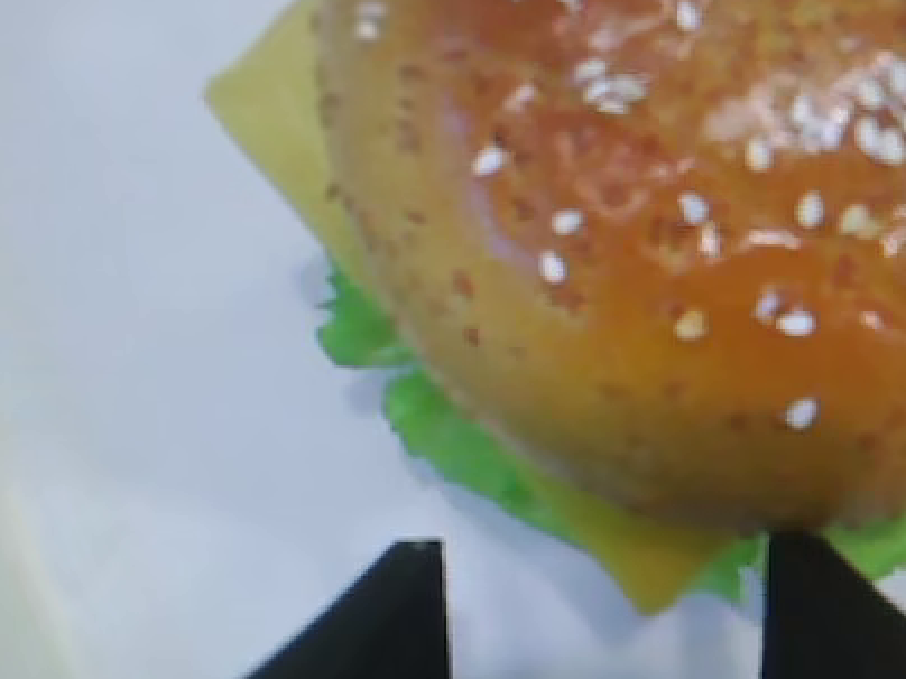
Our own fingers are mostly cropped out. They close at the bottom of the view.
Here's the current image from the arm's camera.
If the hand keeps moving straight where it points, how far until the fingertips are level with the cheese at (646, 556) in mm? 26 millimetres
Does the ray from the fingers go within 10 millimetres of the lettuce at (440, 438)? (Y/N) N
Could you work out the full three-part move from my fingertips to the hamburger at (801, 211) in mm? right by 16 millimetres, up by 52 millimetres, back by 15 millimetres
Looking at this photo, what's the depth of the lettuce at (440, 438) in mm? 160 millimetres
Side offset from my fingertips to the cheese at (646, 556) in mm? right by 7 millimetres
